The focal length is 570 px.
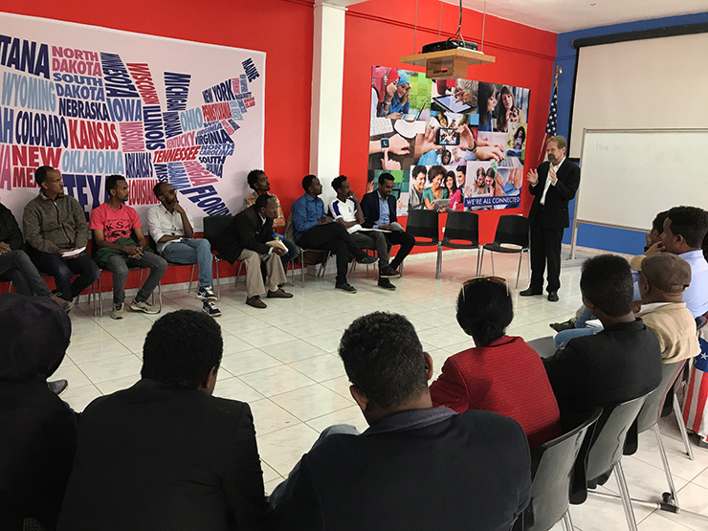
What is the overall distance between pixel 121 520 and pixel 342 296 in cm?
485

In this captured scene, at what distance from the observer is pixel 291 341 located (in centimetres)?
456

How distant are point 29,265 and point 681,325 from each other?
14.3ft

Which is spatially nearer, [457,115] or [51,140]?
[51,140]

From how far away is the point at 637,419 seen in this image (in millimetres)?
2328

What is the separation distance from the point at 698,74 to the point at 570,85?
1.85m

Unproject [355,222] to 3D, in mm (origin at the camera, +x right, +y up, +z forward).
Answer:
(17, 498, 6641)

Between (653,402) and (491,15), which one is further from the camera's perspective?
(491,15)

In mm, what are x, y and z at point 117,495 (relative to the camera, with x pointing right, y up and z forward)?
(-493, -478, 1195)

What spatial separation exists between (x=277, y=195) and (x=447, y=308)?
232 centimetres

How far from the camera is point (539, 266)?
245 inches

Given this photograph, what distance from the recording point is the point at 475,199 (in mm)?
8602

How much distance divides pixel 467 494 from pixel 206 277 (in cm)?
450

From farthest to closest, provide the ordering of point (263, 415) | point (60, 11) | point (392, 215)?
point (392, 215) > point (60, 11) > point (263, 415)

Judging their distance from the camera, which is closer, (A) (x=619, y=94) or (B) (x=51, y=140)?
(B) (x=51, y=140)

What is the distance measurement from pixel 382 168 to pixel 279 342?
3516mm

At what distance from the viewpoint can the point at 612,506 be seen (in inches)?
101

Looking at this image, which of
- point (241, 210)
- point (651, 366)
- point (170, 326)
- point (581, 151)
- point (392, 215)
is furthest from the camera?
point (581, 151)

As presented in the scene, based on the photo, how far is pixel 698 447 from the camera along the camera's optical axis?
314cm

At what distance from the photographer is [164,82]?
5.45 m

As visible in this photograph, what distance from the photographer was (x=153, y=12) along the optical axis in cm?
530

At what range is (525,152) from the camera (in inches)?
365

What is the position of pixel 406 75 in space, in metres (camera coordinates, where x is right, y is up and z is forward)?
(0.67, 2.45, 7.39)
